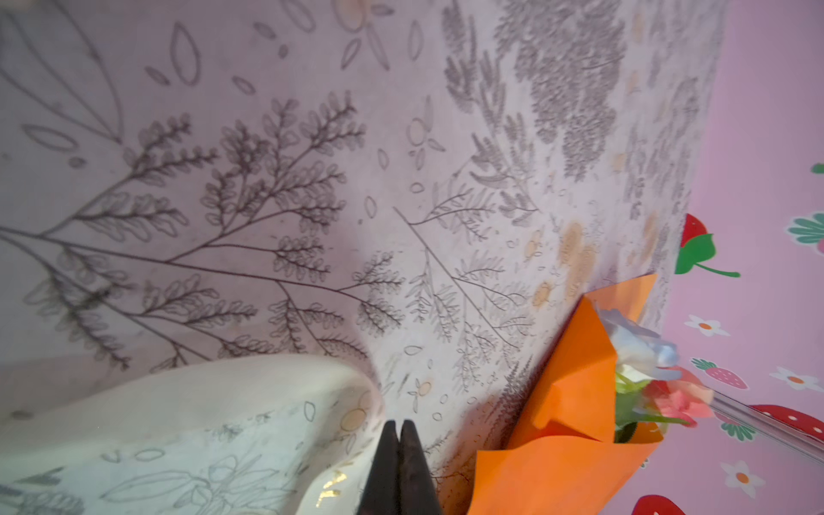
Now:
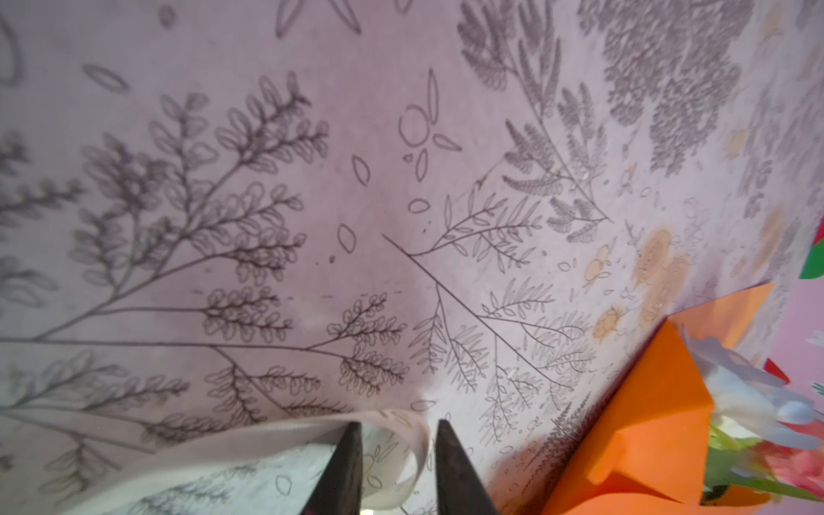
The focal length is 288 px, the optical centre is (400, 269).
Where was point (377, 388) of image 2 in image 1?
[382, 330]
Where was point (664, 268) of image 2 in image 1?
[579, 253]
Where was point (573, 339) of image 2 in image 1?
[518, 305]
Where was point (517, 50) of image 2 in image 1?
[479, 88]
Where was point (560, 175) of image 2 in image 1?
[506, 175]
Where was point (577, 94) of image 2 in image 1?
[515, 119]
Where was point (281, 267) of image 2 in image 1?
[327, 223]
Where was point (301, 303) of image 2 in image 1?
[338, 253]
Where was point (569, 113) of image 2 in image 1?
[511, 132]
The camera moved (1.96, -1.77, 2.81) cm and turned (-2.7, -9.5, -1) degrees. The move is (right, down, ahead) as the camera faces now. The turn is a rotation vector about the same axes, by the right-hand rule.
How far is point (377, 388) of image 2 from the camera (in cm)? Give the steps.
Match in image 1: (382, 330)
Lens distortion: small, but non-square pixels can throw off triangulation
Depth by eye ≈ 9.4 cm
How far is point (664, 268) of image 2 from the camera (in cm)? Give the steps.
Match in image 1: (579, 253)
Lens distortion: small
Corrected for the turn = (579, 253) rotated by (2.7, 9.5, 1) degrees = (655, 240)
Shift in y = 240 − 268 = -28 px
Pixels from centre = 240 − 269 = -29 px
Depth = (focal length × move down − pixels from centre × move ahead) / shift = (288 × (-1.77) − (-29) × 2.81) / (-28) = (-509.76 − (-81.49)) / (-28) = -428.27 / (-28) = 15.3 cm
